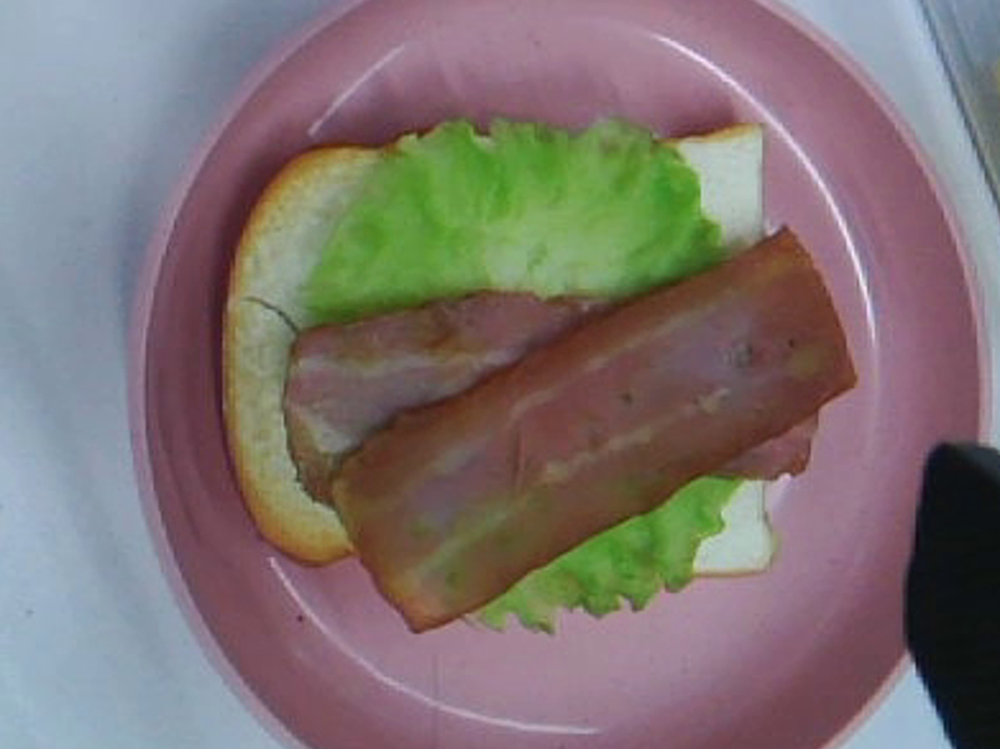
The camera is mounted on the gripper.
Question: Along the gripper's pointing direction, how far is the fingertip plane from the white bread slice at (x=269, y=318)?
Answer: 15.2 centimeters

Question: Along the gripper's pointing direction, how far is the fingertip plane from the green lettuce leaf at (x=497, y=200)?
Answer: 17.0 centimeters

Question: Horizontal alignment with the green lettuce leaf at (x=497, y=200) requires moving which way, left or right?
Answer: right

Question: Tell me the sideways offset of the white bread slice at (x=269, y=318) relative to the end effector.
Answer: 3.6 centimeters left

